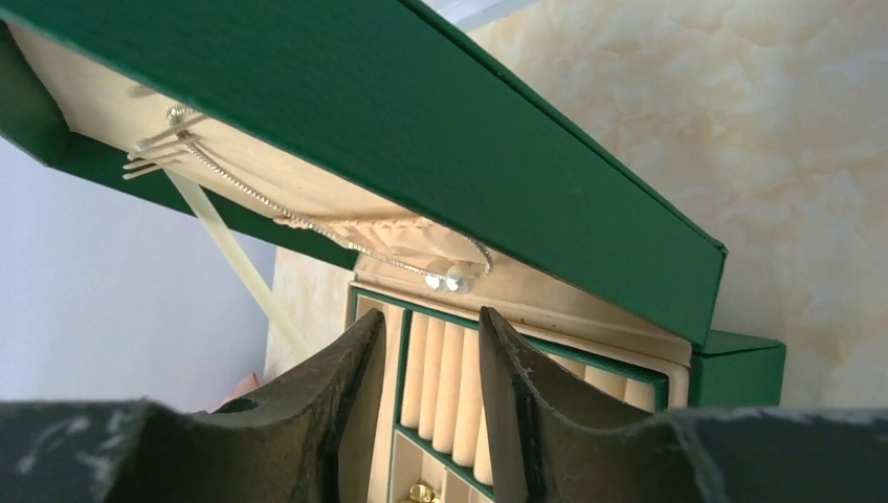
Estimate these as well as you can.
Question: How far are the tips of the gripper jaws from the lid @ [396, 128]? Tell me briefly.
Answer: Distance is 0.093 m.

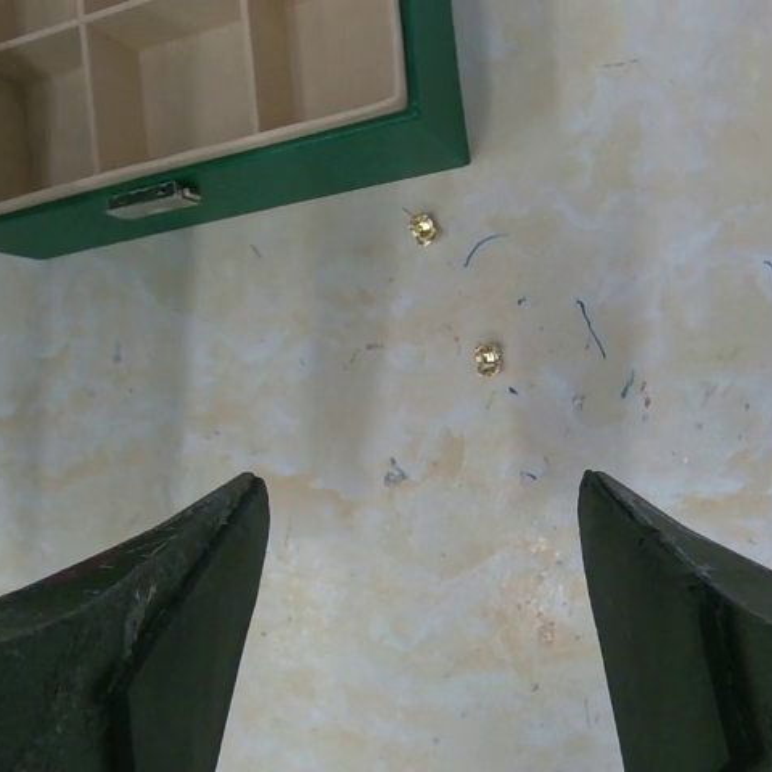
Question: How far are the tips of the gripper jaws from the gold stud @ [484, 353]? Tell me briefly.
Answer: Distance is 0.135 m.

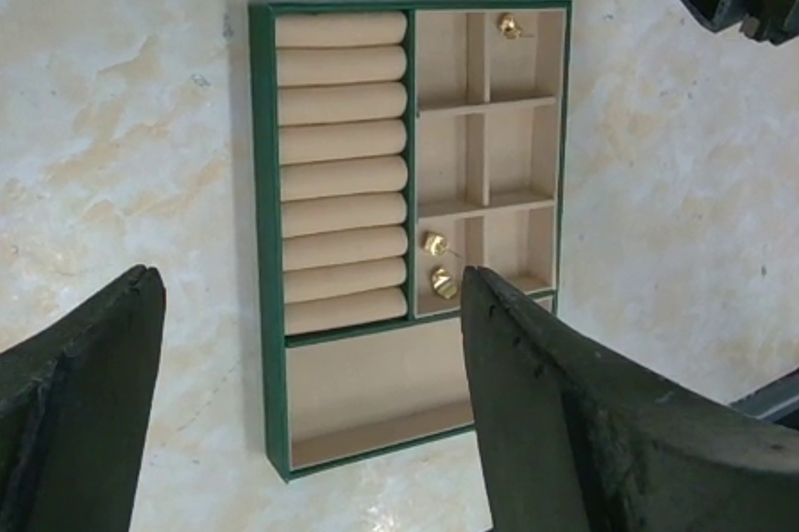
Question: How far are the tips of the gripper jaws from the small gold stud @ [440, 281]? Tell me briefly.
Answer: Distance is 0.248 m.

